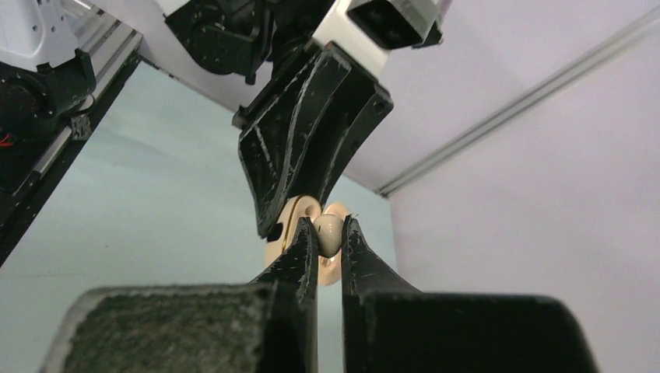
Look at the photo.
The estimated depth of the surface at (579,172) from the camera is 0.623 metres.
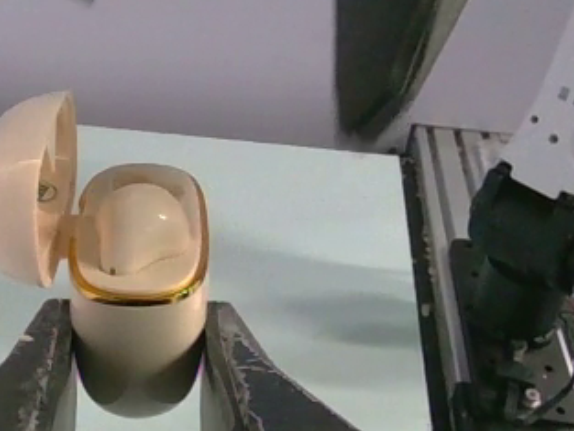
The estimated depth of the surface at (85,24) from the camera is 0.854 metres.
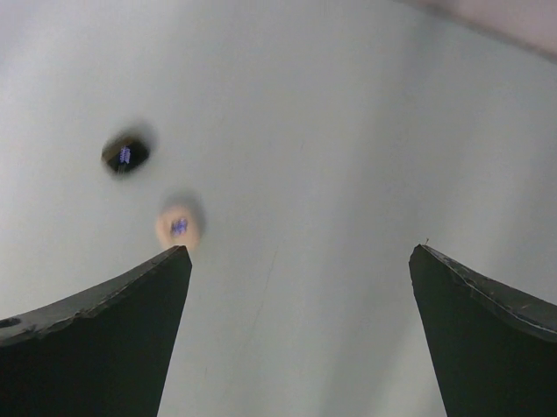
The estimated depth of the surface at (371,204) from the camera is 0.437 metres.
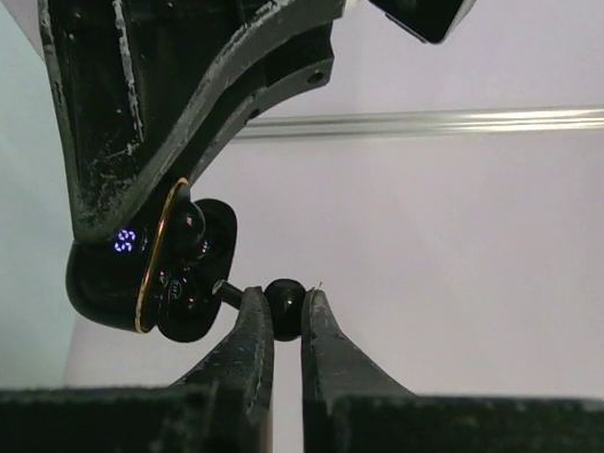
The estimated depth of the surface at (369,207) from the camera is 0.814 metres.
